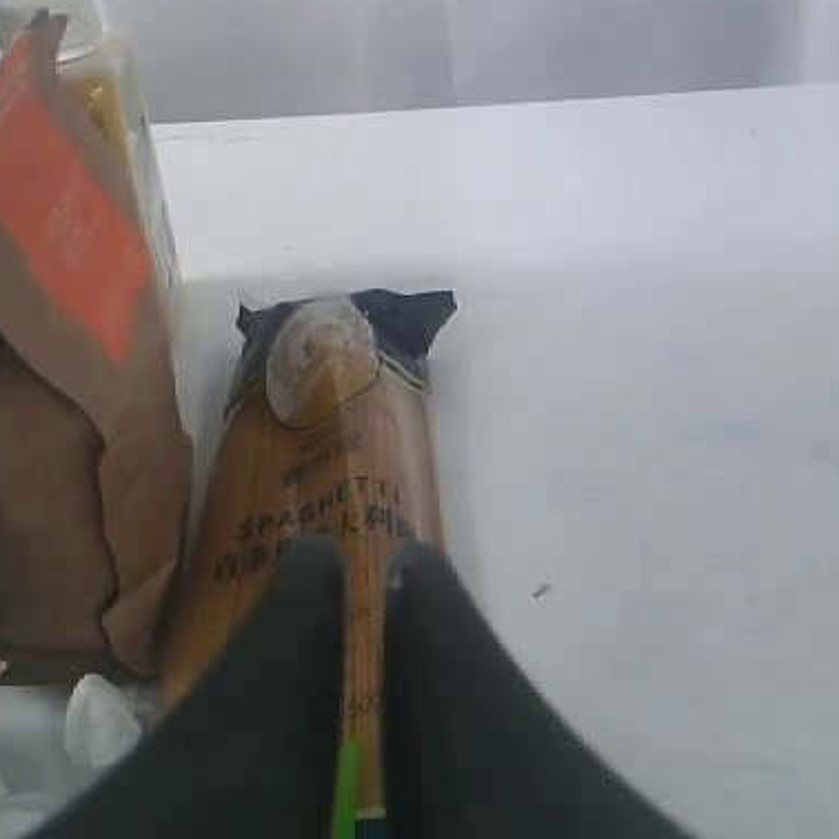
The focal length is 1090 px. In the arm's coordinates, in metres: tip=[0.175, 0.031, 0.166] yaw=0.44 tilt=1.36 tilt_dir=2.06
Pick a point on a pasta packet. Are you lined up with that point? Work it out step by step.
Pasta packet: at (314, 491)
Going straight down, the gripper lands: below the image
Error right in the image ~ -0.039 m
Error up in the image ~ 0.187 m
Image right, in the arm's axes = (cos(yaw), sin(yaw)) = (cos(0.44), sin(0.44)) = (0.905, 0.426)
Image up, in the arm's axes = (-sin(yaw), cos(yaw)) = (-0.426, 0.905)
Move = error right * image right + error up * image up = -0.039 * (0.905, 0.426) + 0.187 * (-0.426, 0.905) = (-0.115, 0.153) m
Target = tip + move = (0.175, 0.031) + (-0.115, 0.153) = (0.060, 0.184) m
Length of the move = sqrt((-0.115)**2 + 0.153**2) = 0.191 m
Lined up (within 0.02 m)? 0.191 >= 0.02, so no
